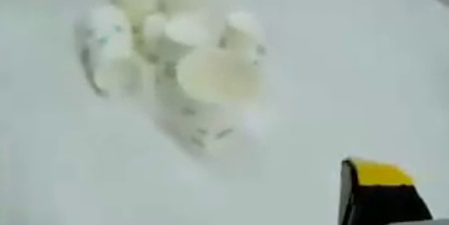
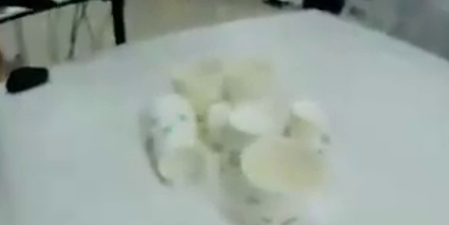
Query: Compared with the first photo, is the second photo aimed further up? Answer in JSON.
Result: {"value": "yes"}
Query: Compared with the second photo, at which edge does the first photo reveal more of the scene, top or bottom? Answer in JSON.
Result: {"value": "bottom"}
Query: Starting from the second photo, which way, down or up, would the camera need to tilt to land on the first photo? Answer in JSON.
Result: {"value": "down"}
